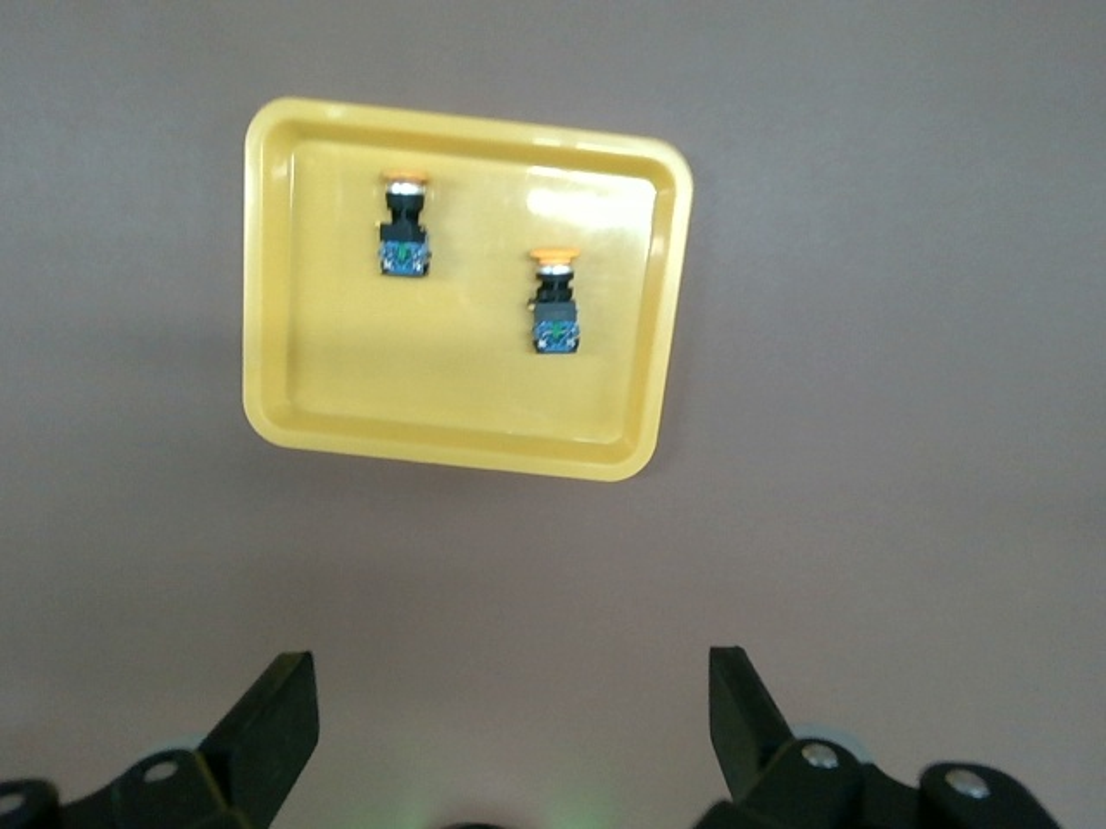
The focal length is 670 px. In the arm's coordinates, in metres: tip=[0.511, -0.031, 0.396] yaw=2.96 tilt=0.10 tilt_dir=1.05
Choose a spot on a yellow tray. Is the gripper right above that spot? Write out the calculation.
Yellow tray: pixel (279, 346)
Spot straight below the gripper: (555, 387)
Gap right in the picture: about -0.222 m
Gap up in the picture: about 0.037 m
Picture right, in the arm's axes = (cos(yaw), sin(yaw)) = (cos(2.96), sin(2.96)) = (-0.984, 0.181)
Picture up, in the arm's axes = (-sin(yaw), cos(yaw)) = (-0.181, -0.984)
Move = gap right * picture right + gap up * picture up = -0.222 * (-0.984, 0.181) + 0.037 * (-0.181, -0.984) = (0.212, -0.077) m
New position = tip + move = (0.511, -0.031) + (0.212, -0.077) = (0.723, -0.108) m
Length of the move = sqrt(0.212^2 + (-0.077)^2) = 0.226 m
Lined up (within 0.02 m)? 0.226 >= 0.02, so no
